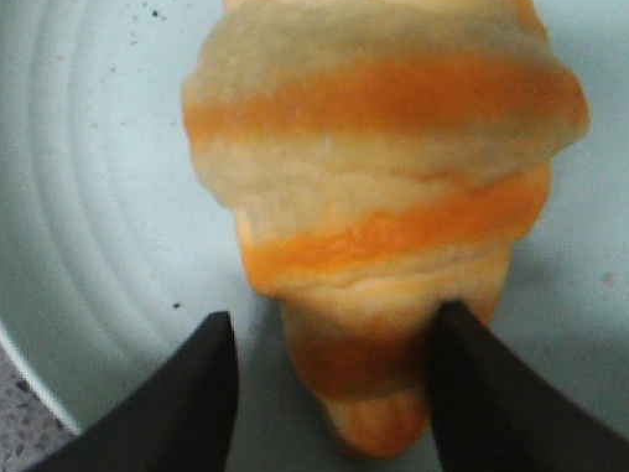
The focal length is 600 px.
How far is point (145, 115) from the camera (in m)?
0.152
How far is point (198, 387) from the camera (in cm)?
8.6
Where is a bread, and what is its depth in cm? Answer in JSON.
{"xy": [383, 103], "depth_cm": 10.4}
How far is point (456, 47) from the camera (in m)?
0.109
